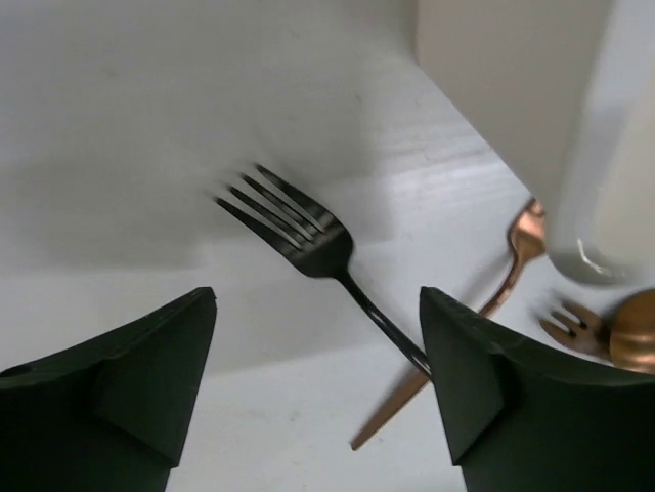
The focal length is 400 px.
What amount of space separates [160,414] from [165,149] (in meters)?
0.08

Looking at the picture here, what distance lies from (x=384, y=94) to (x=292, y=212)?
0.05m

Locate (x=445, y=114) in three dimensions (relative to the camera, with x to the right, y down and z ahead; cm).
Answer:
(4.0, -4.7, 13.7)

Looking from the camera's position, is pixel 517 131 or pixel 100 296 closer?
pixel 517 131

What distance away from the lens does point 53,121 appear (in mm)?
121

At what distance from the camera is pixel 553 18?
49 millimetres

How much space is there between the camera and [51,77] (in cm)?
11.5

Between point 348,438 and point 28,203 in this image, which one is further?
point 348,438

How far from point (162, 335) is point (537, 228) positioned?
0.15m

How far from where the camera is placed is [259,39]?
0.382ft

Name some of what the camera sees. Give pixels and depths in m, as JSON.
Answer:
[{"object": "copper fork", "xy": [520, 246], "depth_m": 0.174}, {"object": "black fork", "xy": [307, 232], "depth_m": 0.155}]

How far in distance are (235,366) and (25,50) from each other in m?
0.14

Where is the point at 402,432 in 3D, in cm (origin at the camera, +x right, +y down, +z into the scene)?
(4.5, 11.2, 24.7)

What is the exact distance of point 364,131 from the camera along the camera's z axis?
0.14 meters

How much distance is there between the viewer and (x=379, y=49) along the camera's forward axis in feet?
0.40

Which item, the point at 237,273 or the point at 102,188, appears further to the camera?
the point at 237,273

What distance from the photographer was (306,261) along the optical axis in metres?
0.16

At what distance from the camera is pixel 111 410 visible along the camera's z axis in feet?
0.26
